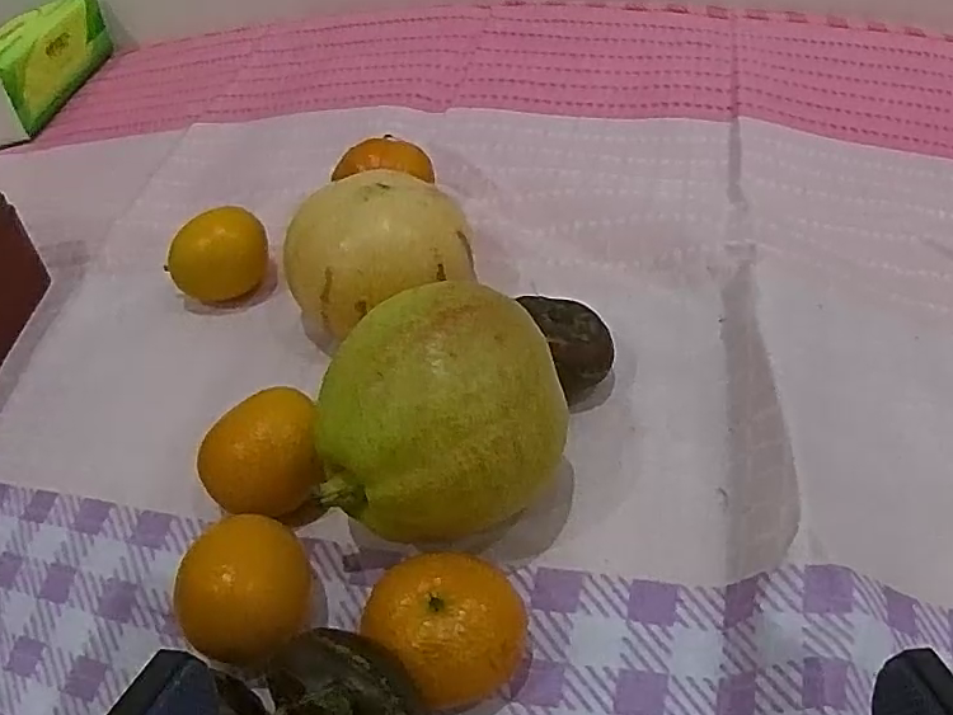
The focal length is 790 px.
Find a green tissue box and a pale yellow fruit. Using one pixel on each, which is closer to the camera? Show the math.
Green tissue box: at (18, 75), depth ~ 38.7 cm
Pale yellow fruit: at (375, 247), depth ~ 23.3 cm
Depths: 23.3 < 38.7
Answer: pale yellow fruit
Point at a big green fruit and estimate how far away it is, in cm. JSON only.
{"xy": [441, 426], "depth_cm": 17.1}
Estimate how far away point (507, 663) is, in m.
0.17
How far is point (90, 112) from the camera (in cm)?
42.6
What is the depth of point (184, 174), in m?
0.35
